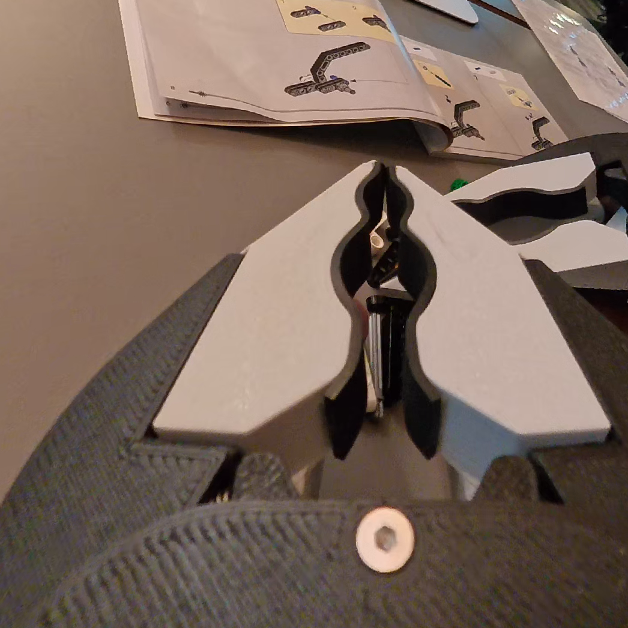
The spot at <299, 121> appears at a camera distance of 0.23 metres.
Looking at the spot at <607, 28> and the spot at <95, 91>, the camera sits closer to the spot at <95, 91>.
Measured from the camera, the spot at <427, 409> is 0.08 metres away.
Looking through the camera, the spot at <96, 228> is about 0.18 metres away.
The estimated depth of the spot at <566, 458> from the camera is 0.06 metres.
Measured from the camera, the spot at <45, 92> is 0.19 metres away.
